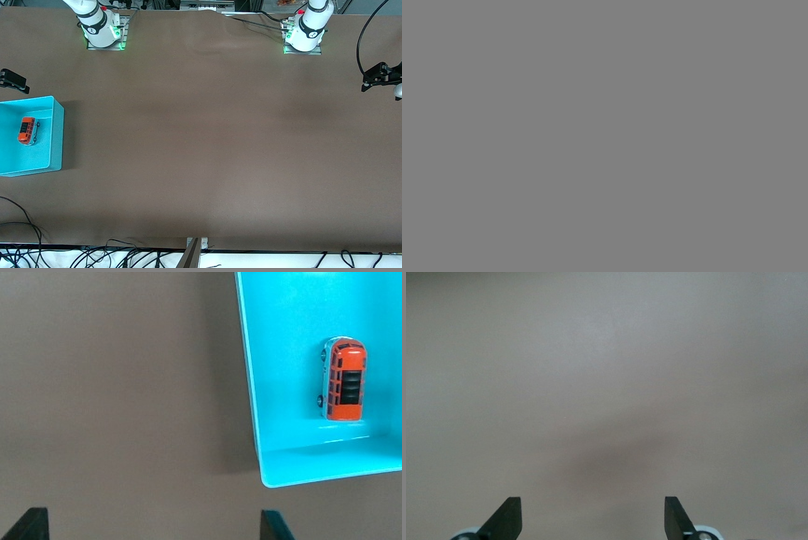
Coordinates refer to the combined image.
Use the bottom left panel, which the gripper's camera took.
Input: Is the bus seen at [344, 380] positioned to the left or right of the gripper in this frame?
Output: Right.
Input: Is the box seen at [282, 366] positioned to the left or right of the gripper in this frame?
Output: Right.
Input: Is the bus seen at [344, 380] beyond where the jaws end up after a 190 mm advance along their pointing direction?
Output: Yes.
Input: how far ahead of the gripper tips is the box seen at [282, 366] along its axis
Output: 16 in.
